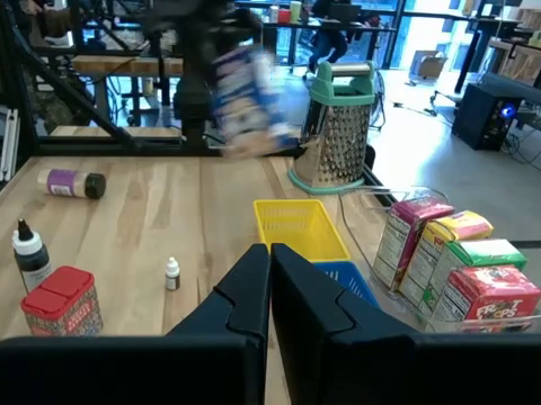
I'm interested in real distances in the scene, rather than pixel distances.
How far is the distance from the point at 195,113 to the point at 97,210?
12.13 inches

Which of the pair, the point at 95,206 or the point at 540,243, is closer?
the point at 95,206

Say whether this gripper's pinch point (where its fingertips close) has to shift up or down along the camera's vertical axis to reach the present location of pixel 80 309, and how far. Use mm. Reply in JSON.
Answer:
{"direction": "down", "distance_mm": 95}

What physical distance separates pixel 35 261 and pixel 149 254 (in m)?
0.161

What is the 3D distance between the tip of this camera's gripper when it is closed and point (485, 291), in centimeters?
32.2

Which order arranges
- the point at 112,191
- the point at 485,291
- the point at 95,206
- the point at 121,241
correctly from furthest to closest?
the point at 112,191 > the point at 95,206 > the point at 121,241 > the point at 485,291

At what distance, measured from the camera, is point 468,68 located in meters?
3.733

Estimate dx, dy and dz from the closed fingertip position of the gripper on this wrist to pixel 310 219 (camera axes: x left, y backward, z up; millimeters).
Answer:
(-63, -502, -10)

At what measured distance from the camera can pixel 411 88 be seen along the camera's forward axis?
4518mm

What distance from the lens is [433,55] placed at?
4689 millimetres

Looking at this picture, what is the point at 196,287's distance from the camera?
0.490 metres

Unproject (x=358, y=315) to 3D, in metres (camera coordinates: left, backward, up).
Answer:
(-0.015, -0.065, -0.020)

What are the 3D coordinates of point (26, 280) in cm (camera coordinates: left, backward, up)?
(28.6, -40.5, -9.2)

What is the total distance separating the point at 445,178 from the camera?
277.4cm

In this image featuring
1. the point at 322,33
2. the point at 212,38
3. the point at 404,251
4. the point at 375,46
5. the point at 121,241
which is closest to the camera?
the point at 212,38

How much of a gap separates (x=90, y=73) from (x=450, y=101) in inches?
145.56

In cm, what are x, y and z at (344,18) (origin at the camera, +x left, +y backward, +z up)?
(-73.1, -371.5, 184.4)

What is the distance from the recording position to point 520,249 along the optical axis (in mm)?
2105

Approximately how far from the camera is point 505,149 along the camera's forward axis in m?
3.338

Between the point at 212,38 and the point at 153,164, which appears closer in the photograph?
the point at 212,38

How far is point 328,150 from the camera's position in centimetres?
71.7

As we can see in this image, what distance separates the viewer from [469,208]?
2433mm

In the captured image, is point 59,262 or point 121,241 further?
point 121,241

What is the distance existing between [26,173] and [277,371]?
630 mm

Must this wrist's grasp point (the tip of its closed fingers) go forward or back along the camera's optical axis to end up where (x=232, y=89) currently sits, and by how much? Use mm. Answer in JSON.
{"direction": "forward", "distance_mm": 318}

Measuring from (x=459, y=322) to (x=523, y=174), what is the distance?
3.137 meters

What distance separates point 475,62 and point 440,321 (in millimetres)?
4128
